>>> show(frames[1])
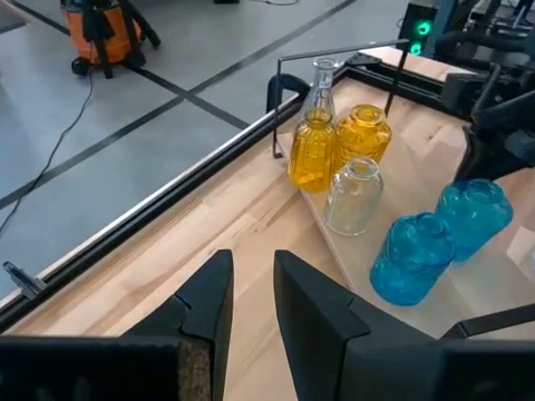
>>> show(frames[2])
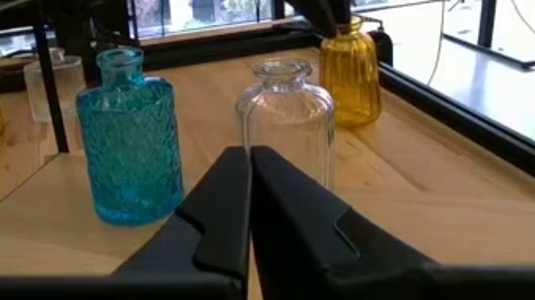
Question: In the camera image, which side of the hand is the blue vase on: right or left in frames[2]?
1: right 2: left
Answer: 2: left

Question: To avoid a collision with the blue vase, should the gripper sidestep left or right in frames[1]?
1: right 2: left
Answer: 2: left

